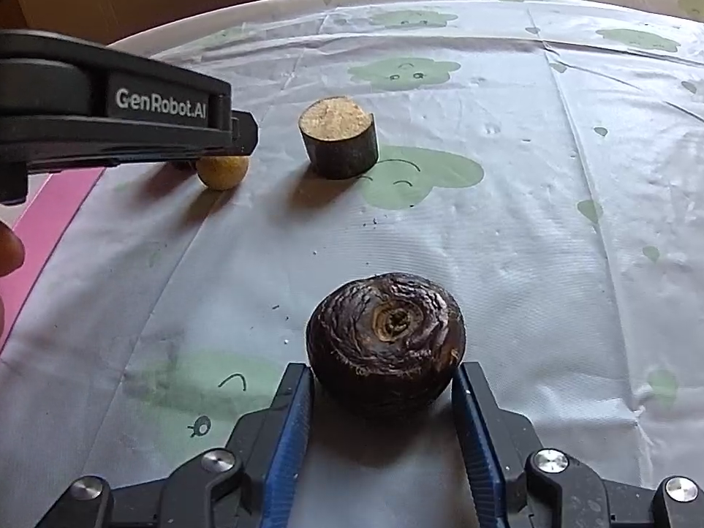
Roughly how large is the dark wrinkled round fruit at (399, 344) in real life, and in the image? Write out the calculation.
Physical size ≈ 4.2 cm
Opposite edges: (311, 365), (464, 329)
Size in the image = √((464 - 311)² + (365 - 329)²) = 157 px
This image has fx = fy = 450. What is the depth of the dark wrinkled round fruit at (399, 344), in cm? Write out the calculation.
Depth = focal length × physical size / size in the image = 450 × 4.2 / 157 = 12.0 cm
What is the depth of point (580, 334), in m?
0.132
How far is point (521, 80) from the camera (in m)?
0.241
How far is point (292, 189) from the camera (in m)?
0.198
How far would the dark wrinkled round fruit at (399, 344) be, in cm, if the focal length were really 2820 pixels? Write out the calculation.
Depth = focal length × physical size / size in the image = 2820 × 4.2 / 157 = 75.4 cm
